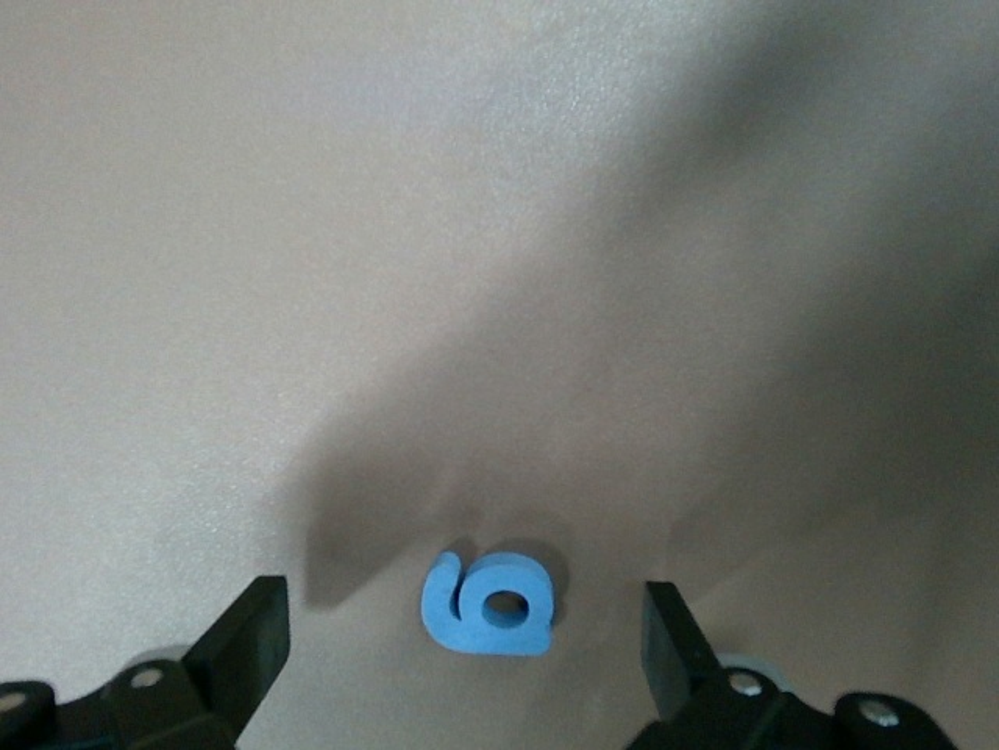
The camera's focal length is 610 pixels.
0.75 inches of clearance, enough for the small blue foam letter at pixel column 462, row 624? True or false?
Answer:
False
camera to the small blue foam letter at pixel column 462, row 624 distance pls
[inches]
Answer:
5.9 inches
